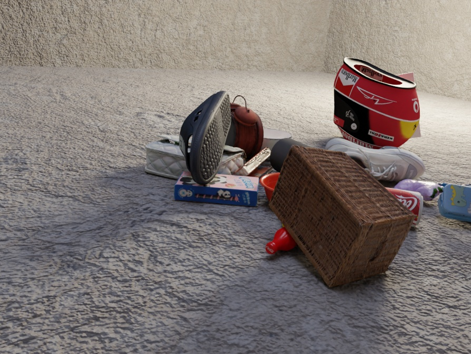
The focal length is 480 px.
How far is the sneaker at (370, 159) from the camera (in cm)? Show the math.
Edge pixels: (324, 148), (425, 166)
Actual size across the line of sight ~ 23.2 cm
Size in the image = sqrt((425 - 324)**2 + (166 - 148)**2) = 103 px
Distance from the camera = focal length * actual size / size in the image = 480 * 23.2 / 103 = 108.1 cm
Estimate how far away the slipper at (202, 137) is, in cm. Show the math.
Edge pixels: (221, 90), (197, 183)
Actual size across the line of sight ~ 18.7 cm
Size in the image = sqrt((221 - 197)**2 + (183 - 90)**2) = 96 px
Distance from the camera = focal length * actual size / size in the image = 480 * 18.7 / 96 = 93.5 cm
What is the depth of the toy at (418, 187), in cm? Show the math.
Edge pixels: (394, 186), (442, 192)
Actual size across the line of sight ~ 10.2 cm
Size in the image = sqrt((442 - 394)**2 + (192 - 186)**2) = 48 px
Distance from the camera = focal length * actual size / size in the image = 480 * 10.2 / 48 = 102.0 cm
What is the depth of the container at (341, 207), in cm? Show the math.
Edge pixels: (281, 167), (388, 266)
Actual size across the line of sight ~ 21.3 cm
Size in the image = sqrt((388 - 281)**2 + (266 - 167)**2) = 146 px
Distance from the camera = focal length * actual size / size in the image = 480 * 21.3 / 146 = 70.0 cm
